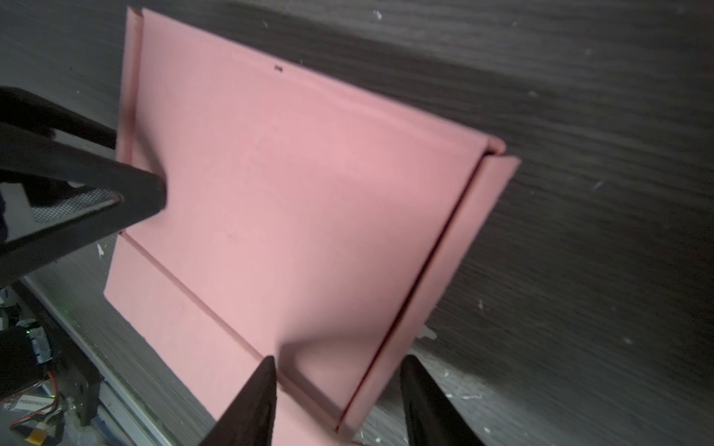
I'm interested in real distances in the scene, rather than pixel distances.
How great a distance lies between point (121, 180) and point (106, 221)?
1.8cm

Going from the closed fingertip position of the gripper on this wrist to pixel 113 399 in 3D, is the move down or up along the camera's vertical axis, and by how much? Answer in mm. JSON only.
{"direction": "down", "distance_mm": 109}

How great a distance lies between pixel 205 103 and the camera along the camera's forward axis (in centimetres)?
9.6

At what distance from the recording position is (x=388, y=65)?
0.107 metres

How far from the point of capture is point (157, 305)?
0.124 metres

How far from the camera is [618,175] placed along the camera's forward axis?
82 mm

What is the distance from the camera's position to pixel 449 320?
4.28 inches

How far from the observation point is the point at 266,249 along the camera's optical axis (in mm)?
92

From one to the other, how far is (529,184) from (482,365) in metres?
0.072

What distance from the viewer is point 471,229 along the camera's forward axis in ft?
0.210

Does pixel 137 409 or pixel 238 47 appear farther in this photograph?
pixel 137 409

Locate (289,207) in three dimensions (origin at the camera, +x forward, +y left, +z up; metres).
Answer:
(0.086, 0.018, 0.005)

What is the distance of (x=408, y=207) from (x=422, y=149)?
0.58 inches

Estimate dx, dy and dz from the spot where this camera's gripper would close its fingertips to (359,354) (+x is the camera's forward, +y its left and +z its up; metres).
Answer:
(-0.014, -0.007, 0.011)

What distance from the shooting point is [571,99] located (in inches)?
3.34

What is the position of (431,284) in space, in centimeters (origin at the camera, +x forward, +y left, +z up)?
(6.9, -2.5, -1.5)

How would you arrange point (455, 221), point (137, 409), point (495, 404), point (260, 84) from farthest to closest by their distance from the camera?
point (137, 409)
point (495, 404)
point (260, 84)
point (455, 221)

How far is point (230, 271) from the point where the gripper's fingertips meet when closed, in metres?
0.055

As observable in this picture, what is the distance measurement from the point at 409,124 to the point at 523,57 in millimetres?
61

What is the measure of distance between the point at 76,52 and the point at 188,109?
20.8cm

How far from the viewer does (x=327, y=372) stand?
0.087 m

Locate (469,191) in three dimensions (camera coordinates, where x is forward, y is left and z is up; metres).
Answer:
(0.062, -0.032, 0.008)

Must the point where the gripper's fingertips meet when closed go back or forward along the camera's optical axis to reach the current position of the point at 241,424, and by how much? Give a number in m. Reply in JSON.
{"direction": "back", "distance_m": 0.030}

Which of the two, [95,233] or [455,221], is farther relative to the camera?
[95,233]

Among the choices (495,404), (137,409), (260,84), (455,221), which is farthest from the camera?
(137,409)

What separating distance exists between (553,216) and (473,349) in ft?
0.193

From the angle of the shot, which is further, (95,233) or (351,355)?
(95,233)
